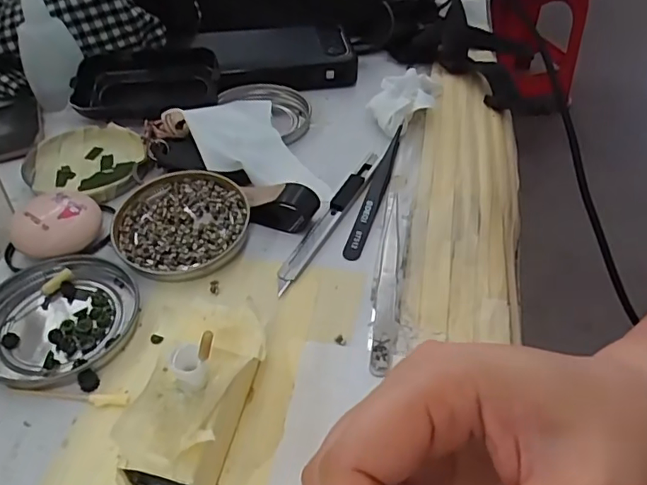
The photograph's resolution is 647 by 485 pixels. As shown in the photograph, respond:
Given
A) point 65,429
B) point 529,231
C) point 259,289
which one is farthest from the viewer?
point 529,231

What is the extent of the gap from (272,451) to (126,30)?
35.6 centimetres

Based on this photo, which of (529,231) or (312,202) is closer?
(312,202)

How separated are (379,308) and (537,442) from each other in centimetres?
14.0

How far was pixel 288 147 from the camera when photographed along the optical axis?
15.35 inches

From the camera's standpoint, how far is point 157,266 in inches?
12.05

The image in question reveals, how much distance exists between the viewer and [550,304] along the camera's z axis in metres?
1.366

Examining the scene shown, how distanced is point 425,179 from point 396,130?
5.0 centimetres

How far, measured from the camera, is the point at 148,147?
1.174 ft

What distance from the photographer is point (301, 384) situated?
10.04 inches

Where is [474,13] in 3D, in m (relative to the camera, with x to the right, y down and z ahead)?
(0.176, -0.266, 0.635)

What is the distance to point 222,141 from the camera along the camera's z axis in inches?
14.21

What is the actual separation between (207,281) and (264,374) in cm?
6.9

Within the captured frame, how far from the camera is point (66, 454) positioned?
23.2 centimetres

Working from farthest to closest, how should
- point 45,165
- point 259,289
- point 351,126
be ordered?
point 351,126 > point 45,165 > point 259,289

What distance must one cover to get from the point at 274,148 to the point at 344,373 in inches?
7.16

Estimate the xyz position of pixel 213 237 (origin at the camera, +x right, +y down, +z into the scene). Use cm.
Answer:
(-6.4, -0.3, 31.6)

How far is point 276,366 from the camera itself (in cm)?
26.3

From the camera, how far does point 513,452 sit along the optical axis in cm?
15.2

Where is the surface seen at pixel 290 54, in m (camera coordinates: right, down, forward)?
(-0.028, -0.164, 0.475)

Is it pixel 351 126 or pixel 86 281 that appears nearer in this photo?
pixel 86 281

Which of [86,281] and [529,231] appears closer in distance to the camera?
[86,281]
